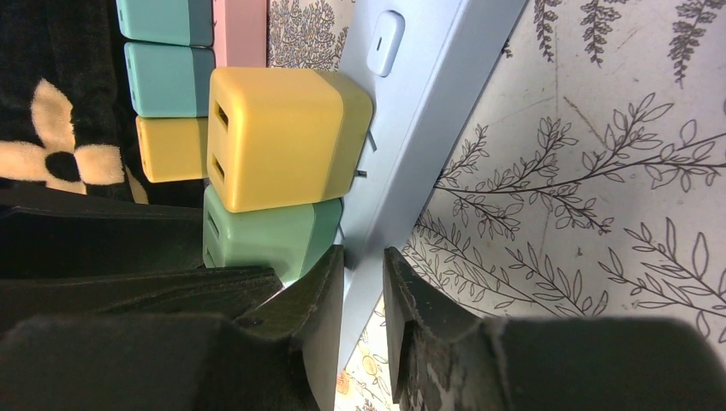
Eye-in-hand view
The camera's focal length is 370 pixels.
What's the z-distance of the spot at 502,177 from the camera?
about 4.7 inches
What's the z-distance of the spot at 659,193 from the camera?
about 3.4 inches
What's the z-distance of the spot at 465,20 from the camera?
about 3.6 inches
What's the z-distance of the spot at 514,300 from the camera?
about 4.9 inches
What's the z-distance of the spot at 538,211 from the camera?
about 4.4 inches
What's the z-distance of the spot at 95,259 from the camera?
about 4.9 inches
